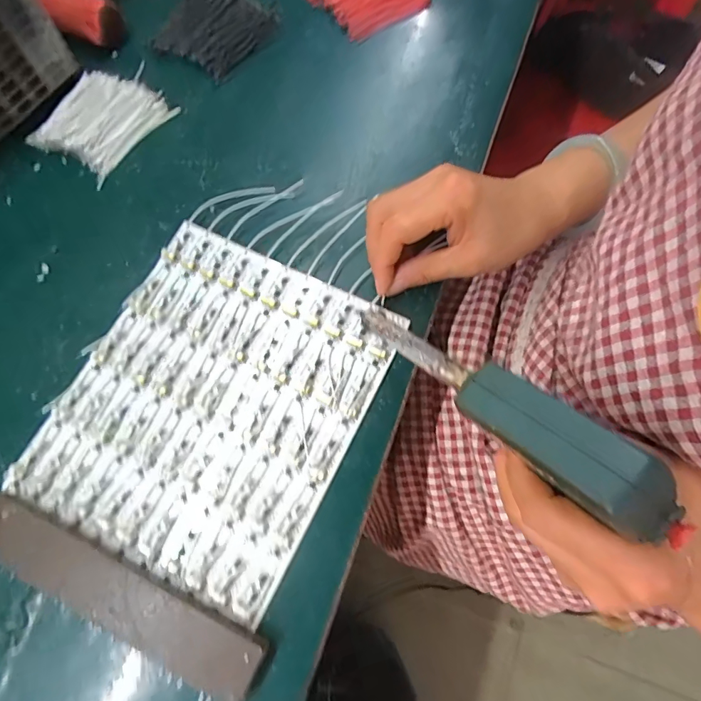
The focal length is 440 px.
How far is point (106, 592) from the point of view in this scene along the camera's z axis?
25.1 cm

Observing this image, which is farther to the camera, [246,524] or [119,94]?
[119,94]

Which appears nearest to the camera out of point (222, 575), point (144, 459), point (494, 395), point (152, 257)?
point (494, 395)

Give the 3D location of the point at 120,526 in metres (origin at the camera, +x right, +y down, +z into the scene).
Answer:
(-0.149, 0.115, 0.276)

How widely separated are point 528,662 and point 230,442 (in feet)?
3.335

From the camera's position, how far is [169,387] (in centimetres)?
30.8

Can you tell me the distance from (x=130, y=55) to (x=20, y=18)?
0.087m

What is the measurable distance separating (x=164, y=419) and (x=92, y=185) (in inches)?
9.05

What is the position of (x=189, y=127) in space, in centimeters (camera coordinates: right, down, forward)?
(-14.5, -20.0, 40.4)

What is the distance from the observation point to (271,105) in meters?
0.416

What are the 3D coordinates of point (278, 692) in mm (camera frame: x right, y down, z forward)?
(-42, 201, 248)

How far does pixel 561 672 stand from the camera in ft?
3.080

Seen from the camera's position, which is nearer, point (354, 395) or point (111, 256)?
point (354, 395)

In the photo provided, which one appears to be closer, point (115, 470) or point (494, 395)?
point (494, 395)

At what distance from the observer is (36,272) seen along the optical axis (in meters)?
0.355

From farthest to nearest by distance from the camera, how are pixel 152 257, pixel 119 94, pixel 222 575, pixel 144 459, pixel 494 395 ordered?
pixel 119 94 > pixel 152 257 > pixel 144 459 > pixel 222 575 > pixel 494 395

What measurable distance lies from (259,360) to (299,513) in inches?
4.31

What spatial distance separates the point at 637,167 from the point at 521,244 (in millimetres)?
76

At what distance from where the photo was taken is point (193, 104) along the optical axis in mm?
412

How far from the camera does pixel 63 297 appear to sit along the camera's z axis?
34.1 cm

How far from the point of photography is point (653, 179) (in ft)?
0.738

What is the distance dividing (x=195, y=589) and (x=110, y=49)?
1.617ft

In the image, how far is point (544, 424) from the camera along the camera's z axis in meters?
0.177
